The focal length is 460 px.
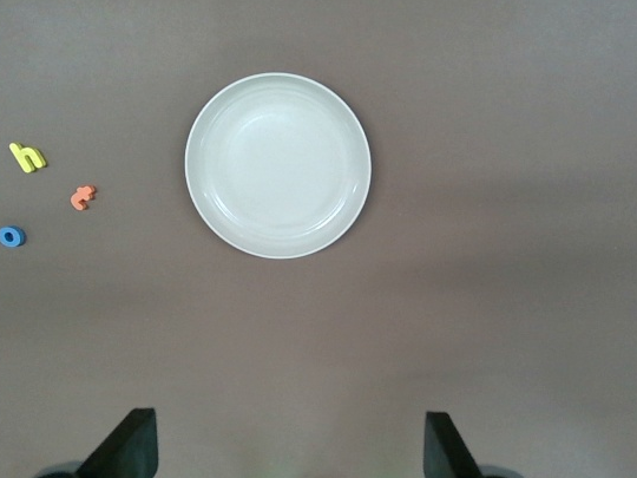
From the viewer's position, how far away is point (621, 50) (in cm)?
47.8

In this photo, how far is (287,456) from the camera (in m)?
0.637

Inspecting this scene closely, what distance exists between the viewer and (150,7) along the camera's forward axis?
18.35 inches

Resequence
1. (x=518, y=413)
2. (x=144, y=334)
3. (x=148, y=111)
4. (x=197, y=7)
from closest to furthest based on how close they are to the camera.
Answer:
(x=197, y=7)
(x=148, y=111)
(x=144, y=334)
(x=518, y=413)

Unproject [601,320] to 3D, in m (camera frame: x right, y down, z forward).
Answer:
(0.362, 0.105, 0.572)

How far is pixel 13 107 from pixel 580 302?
0.698 metres

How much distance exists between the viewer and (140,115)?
19.60 inches

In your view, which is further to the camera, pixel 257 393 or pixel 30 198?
pixel 257 393

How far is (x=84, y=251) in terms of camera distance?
54.5cm

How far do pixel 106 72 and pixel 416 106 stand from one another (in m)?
0.330

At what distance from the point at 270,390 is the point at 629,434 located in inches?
20.18

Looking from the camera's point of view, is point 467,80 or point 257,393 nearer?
point 467,80

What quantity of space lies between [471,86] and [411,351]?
325mm

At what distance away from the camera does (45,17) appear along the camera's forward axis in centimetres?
46.9

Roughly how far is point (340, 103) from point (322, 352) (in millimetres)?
307

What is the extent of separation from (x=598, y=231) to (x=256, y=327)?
43.2cm

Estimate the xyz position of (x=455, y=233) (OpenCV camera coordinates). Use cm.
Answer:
(16.2, -0.7, 53.7)

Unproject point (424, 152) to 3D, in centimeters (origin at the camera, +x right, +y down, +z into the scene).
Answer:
(11.7, -9.5, 51.0)

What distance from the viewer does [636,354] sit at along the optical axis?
0.588 metres

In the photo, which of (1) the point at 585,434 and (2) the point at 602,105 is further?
(1) the point at 585,434

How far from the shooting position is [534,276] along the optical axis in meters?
0.554

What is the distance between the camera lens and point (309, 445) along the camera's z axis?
632 mm

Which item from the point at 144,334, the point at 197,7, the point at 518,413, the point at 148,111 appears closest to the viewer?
the point at 197,7
